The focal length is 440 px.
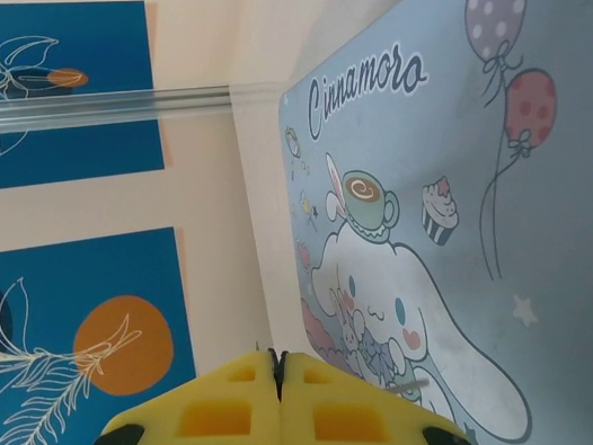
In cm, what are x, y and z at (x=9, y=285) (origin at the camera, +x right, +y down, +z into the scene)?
(-47.6, 10.5, 70.6)

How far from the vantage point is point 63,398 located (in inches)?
27.54

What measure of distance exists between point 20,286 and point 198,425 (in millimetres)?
780

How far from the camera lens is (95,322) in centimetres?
73.0

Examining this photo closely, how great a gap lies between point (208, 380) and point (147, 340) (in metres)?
0.731

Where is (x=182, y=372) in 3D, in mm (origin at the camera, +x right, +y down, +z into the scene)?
(-197, 257, 751)

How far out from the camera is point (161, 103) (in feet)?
2.634

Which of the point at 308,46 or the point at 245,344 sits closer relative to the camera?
the point at 308,46

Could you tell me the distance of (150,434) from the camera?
0.061 m

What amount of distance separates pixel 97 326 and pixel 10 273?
0.168 metres

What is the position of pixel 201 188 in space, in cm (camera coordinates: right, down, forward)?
(-17.7, -6.3, 81.1)

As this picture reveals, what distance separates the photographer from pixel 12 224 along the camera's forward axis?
2.370 feet

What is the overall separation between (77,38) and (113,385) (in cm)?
54.5

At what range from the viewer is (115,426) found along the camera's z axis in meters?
0.062

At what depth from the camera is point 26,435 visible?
2.224 feet

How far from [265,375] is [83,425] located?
770mm

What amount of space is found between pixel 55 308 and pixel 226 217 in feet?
1.068

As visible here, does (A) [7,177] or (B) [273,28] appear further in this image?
(A) [7,177]

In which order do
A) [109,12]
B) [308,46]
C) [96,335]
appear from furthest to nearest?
1. [96,335]
2. [109,12]
3. [308,46]

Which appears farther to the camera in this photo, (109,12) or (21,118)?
(21,118)

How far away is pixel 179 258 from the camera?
781 mm

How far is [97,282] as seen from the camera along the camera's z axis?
74.1cm

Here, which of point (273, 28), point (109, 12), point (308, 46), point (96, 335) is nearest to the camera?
point (308, 46)
